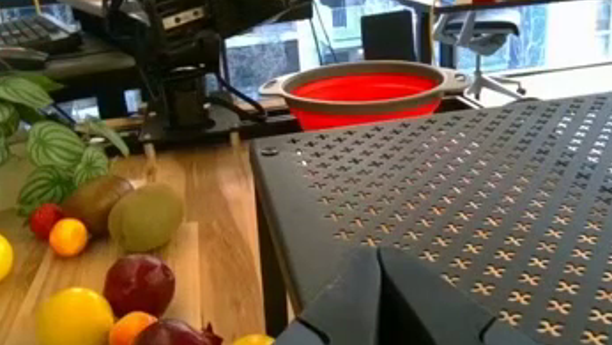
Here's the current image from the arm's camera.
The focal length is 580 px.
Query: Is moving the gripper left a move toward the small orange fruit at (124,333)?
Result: Yes.
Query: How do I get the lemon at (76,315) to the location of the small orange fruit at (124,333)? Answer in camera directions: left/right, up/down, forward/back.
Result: 0.034 m right, 0.009 m down, 0.008 m back.
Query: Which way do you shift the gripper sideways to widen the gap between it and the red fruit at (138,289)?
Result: Right.
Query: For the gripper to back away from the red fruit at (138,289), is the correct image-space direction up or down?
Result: Up.
